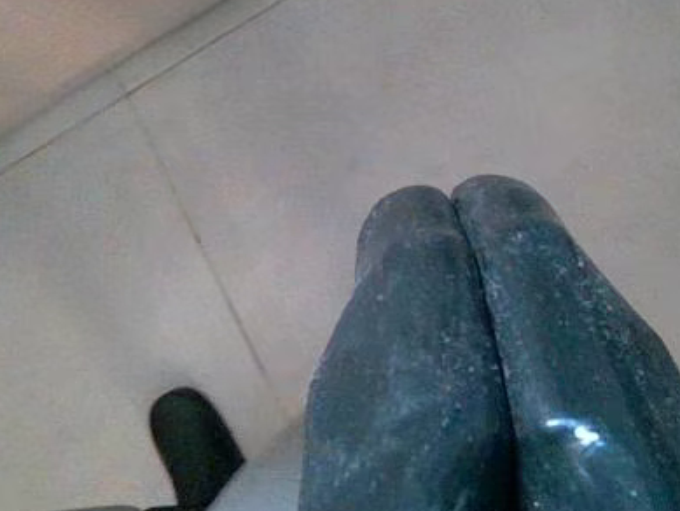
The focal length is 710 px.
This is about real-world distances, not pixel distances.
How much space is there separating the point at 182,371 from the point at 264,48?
31.7cm

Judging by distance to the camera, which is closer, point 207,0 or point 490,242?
point 490,242

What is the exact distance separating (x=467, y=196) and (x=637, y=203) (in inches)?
22.30

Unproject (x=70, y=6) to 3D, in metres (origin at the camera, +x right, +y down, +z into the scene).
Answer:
(-0.216, -0.201, 0.567)

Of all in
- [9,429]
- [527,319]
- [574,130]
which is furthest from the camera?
[9,429]

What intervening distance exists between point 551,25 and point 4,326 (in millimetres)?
604

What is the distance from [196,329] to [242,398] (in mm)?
78

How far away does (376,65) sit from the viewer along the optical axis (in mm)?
639

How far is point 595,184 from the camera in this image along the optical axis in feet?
1.969

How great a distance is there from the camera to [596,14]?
597 millimetres

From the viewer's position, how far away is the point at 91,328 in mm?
702

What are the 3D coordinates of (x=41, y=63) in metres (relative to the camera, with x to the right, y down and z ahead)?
(-0.265, -0.171, 0.632)

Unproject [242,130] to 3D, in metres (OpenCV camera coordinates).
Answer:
(-0.092, -0.119, 0.667)

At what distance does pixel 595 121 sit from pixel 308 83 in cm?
26.4

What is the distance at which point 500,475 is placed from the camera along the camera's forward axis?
0.186ft

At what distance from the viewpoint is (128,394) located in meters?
0.693

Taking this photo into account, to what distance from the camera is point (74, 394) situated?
706 mm

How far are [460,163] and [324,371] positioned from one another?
577 mm

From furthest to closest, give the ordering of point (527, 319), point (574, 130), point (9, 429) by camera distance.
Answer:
point (9, 429), point (574, 130), point (527, 319)

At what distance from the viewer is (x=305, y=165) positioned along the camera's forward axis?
0.654 m

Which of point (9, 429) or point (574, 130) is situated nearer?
point (574, 130)

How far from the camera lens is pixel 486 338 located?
6.3cm

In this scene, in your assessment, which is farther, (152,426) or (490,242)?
(152,426)
